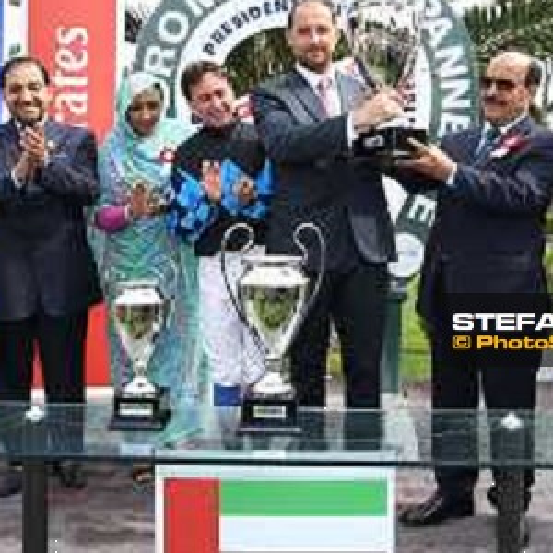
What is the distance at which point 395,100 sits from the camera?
3.10m

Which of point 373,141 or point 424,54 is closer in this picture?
point 373,141

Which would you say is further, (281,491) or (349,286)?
(349,286)

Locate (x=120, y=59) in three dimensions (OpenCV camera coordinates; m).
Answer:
(-0.54, -0.75, 4.86)

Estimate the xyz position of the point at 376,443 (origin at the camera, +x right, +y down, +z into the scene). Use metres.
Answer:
(0.20, 0.33, 2.82)

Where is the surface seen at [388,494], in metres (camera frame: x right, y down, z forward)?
(0.22, 0.42, 2.72)

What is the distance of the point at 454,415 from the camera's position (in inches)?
124

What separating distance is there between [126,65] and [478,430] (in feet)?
7.49

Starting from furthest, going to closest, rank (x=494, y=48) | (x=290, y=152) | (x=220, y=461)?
(x=494, y=48), (x=290, y=152), (x=220, y=461)

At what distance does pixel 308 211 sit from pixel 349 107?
0.27 meters

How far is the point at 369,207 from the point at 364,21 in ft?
1.75

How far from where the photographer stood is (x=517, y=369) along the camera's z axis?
11.7 feet

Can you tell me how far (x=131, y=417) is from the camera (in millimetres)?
2985

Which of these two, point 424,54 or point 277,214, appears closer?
point 277,214

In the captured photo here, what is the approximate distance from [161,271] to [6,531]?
834 millimetres

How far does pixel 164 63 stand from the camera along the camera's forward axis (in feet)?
14.1

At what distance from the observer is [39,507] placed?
2812 mm

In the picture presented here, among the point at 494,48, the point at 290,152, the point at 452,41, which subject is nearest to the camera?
the point at 290,152

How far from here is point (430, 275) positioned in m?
3.57

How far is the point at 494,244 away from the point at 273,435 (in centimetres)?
90

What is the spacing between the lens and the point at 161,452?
2.73 meters

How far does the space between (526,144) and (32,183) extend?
129 cm

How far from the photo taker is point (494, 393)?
360 cm
